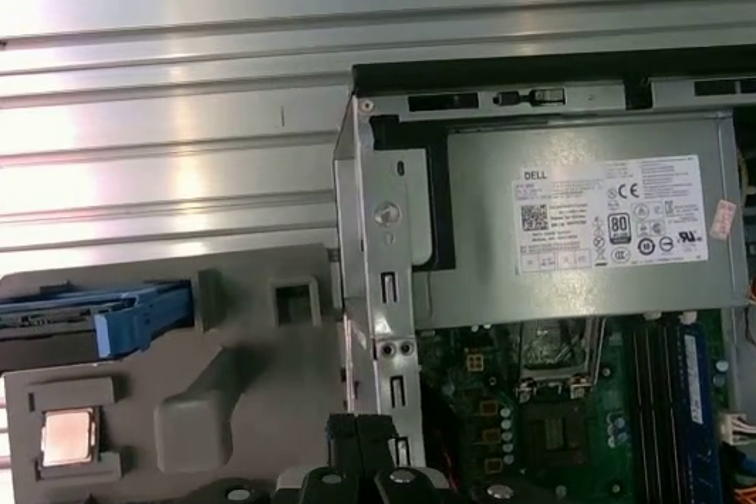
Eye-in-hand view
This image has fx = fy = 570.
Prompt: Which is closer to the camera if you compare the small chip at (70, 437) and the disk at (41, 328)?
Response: The closer one is the disk.

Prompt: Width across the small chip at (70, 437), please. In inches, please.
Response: Approximately 1.3 inches.

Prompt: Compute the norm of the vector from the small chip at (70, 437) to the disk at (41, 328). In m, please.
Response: Just about 0.170 meters.

